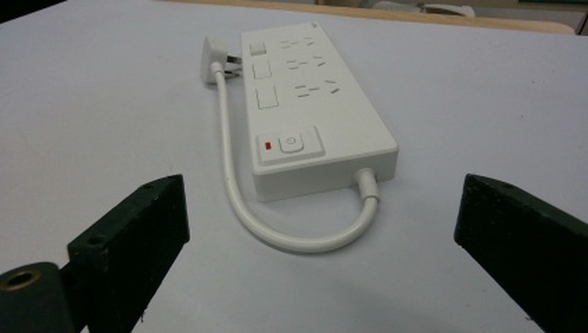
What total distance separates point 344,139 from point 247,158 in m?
0.071

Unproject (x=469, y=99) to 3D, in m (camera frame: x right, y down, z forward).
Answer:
(0.142, -0.054, 0.242)

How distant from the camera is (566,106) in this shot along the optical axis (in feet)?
0.740

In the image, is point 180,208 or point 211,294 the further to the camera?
point 211,294

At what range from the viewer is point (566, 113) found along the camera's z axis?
21.9 cm

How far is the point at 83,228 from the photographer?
0.179m

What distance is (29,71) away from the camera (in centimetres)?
35.4

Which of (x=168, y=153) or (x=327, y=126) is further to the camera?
(x=168, y=153)

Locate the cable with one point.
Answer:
(229, 172)

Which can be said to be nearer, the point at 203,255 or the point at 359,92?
the point at 203,255

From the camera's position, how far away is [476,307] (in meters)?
0.132

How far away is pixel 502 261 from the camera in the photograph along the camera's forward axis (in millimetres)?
80

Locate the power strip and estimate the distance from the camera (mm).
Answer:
[312,104], 211 mm

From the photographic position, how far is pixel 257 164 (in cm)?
17.4

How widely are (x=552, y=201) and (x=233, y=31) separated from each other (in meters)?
0.370

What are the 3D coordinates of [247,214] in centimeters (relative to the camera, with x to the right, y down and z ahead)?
(-2.6, 2.7, 17.2)

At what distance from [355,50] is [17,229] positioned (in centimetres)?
31.7

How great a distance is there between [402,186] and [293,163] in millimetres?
69

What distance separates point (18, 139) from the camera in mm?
253
